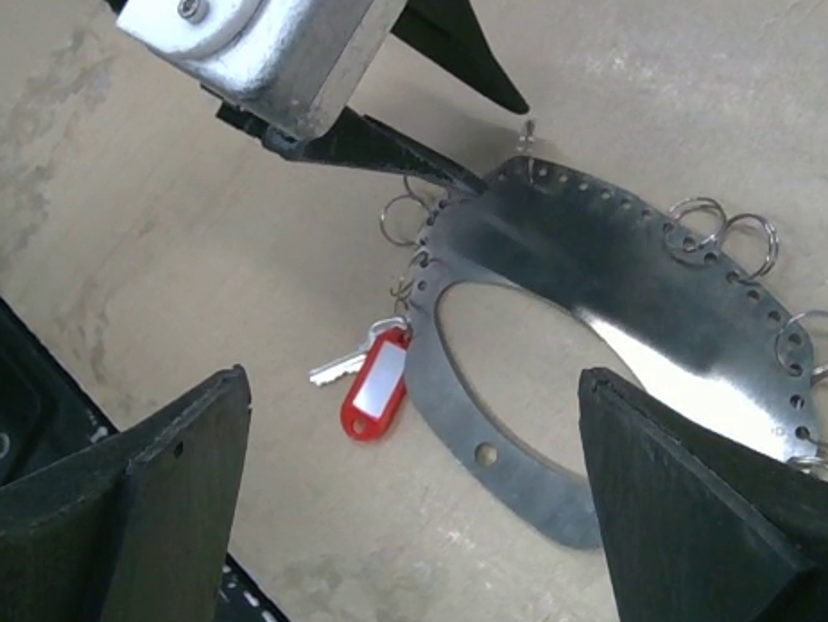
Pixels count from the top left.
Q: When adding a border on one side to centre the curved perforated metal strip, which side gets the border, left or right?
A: right
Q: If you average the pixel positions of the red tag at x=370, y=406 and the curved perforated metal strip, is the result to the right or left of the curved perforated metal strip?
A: left
